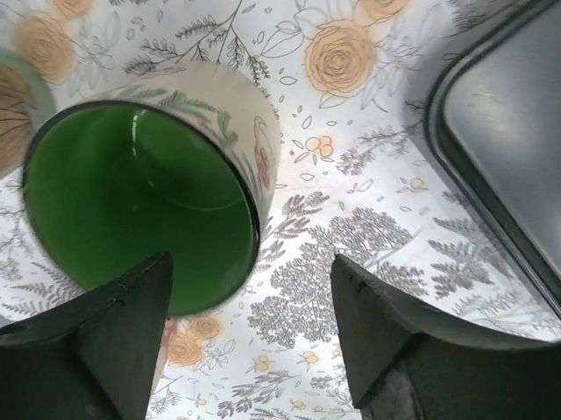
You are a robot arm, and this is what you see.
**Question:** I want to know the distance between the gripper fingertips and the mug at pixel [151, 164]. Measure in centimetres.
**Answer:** 13.0 centimetres.

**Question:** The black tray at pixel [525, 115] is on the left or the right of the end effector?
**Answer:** Right.

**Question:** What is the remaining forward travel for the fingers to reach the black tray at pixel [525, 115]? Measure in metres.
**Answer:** 0.099 metres.

